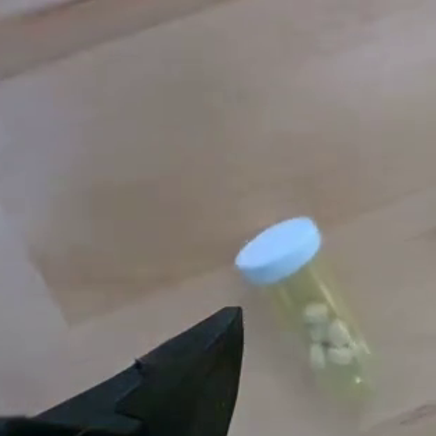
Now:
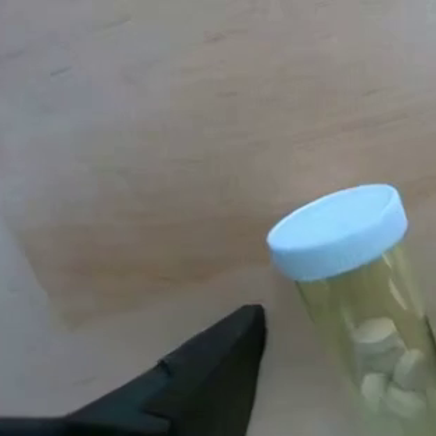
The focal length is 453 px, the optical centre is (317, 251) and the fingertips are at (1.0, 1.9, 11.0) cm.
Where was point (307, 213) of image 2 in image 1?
[260, 241]
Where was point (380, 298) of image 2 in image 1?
[314, 291]
